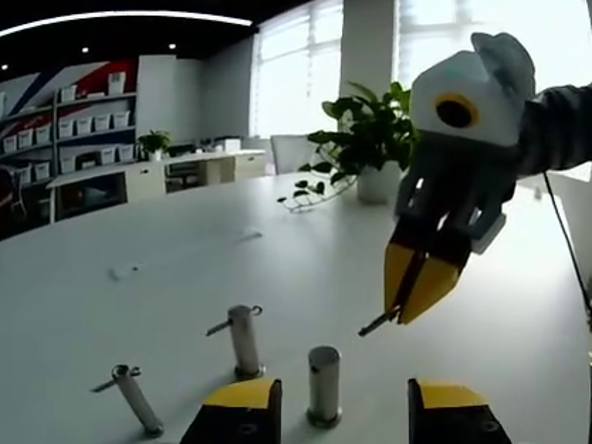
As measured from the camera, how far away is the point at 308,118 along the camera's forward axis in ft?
11.627

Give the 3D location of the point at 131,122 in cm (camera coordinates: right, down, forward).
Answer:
(-288.2, -174.6, 445.2)

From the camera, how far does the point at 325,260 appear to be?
1.529 ft

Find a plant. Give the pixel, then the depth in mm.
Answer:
(361, 143), 785 mm

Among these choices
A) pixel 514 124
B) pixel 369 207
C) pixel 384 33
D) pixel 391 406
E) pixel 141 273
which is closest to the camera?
pixel 514 124

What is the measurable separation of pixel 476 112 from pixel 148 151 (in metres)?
3.433

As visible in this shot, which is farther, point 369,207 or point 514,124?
point 369,207

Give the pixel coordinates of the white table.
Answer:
(48, 329)

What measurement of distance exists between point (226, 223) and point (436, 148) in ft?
1.757

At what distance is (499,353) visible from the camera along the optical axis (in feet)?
0.749

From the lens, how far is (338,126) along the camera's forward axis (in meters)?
0.898

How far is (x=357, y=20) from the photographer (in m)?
2.623

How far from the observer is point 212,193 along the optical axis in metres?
1.013

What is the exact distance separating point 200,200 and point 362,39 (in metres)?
2.655

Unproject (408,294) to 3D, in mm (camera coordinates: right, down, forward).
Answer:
(70, 45, 176)

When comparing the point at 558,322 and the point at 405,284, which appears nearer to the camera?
the point at 405,284

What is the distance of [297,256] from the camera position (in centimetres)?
48.2

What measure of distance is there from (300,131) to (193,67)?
306.3cm

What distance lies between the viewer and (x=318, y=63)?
3.288 metres

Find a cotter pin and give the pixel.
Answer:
[372, 324]
